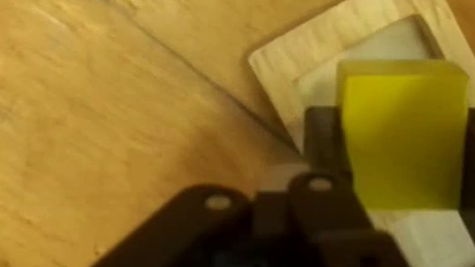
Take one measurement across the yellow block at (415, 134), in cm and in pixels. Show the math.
Real size ≈ 2.7 cm
Edges: (344, 134), (464, 134)
Size in pixels = 464 - 344 = 120 px
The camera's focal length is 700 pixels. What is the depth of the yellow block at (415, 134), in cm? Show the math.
Depth = focal length · real size / size in pixels = 700 · 2.7 / 120 = 15.8 cm
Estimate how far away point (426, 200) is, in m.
0.160
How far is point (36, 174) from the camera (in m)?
0.198
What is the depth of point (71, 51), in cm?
19.3
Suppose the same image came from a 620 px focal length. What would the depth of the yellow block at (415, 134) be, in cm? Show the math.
Depth = focal length · real size / size in pixels = 620 · 2.7 / 120 = 13.9 cm
